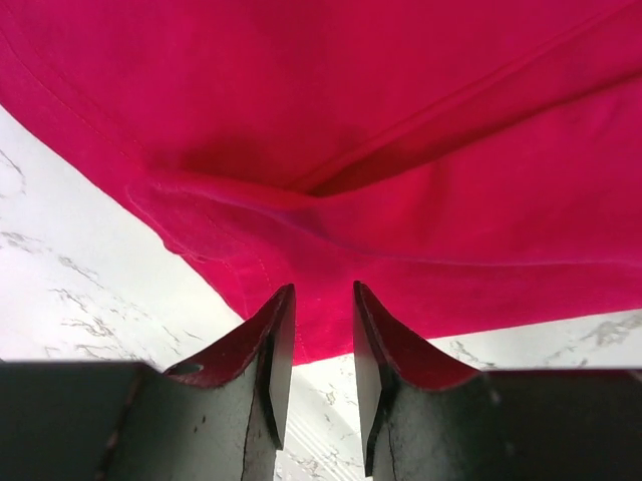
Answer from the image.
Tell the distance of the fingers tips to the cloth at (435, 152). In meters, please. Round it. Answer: 0.06
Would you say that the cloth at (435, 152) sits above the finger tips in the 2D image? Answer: yes
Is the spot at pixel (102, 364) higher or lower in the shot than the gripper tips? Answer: lower
